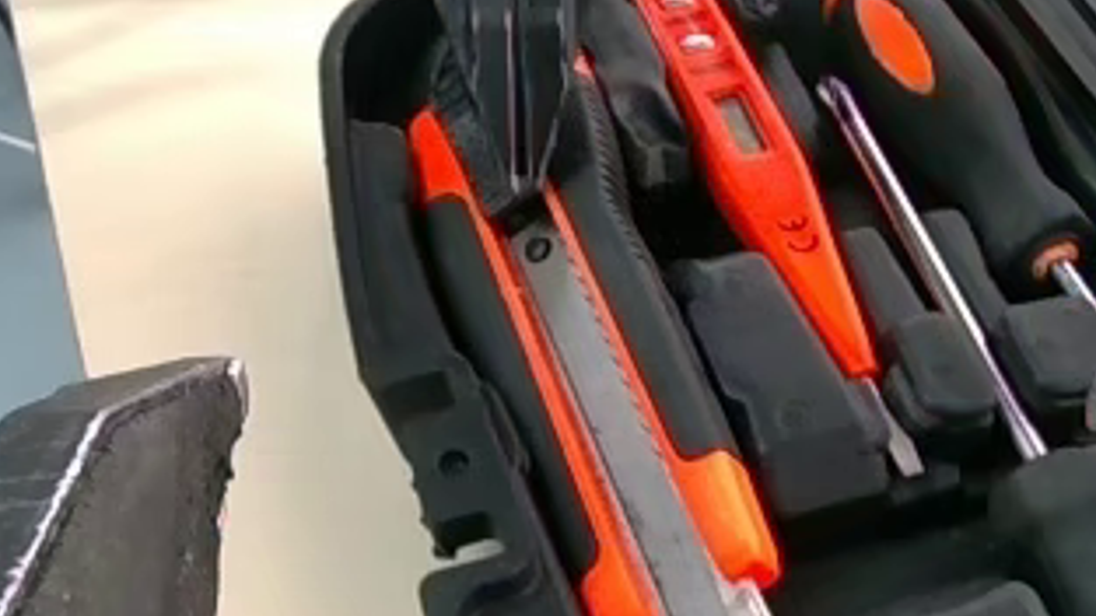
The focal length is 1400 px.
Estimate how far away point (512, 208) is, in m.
0.246
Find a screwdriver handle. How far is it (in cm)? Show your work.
Location: (933, 92)
Endpoints: (906, 155), (1003, 80)
Apparent span = √((1003 - 906)² + (155 - 80)²) = 123 px
True span ≈ 2.3 cm
Depth = focal length · true span / apparent span = 1400 · 2.3 / 123 = 26.2 cm
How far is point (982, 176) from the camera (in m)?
0.252
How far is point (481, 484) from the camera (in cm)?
20.8
